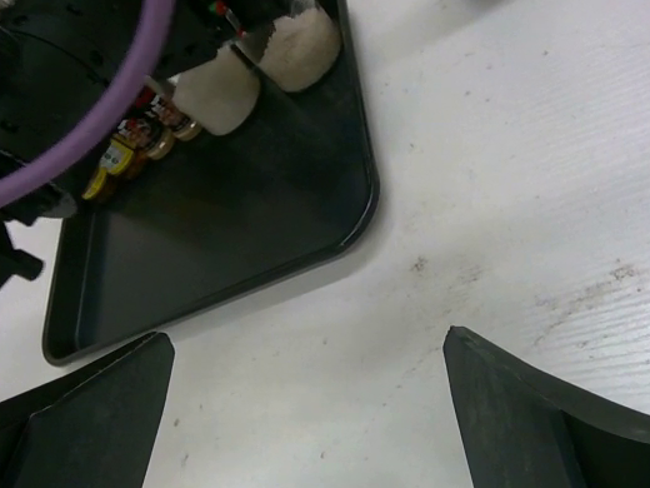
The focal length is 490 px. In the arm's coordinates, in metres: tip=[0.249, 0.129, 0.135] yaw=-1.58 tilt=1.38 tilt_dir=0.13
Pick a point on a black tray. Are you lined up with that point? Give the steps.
Black tray: at (248, 223)
Where the gripper would land if lowered straight down: (457, 405)
Gap right in the image ≈ -0.137 m
Gap up in the image ≈ 0.150 m
Image right, in the arm's axes = (cos(yaw), sin(yaw)) = (cos(-1.58), sin(-1.58)) = (-0.009, -1.000)
Image up, in the arm's axes = (-sin(yaw), cos(yaw)) = (1.000, -0.009)
Move = gap right · image right + gap up · image up = -0.137 · (-0.009, -1.000) + 0.150 · (1.000, -0.009) = (0.151, 0.136) m
New position = tip + move = (0.249, 0.129) + (0.151, 0.136) = (0.400, 0.265) m
Length of the move = √(0.151² + 0.136²) = 0.203 m
Lined up (within 0.02 m)? 0.203 ≥ 0.02, so no
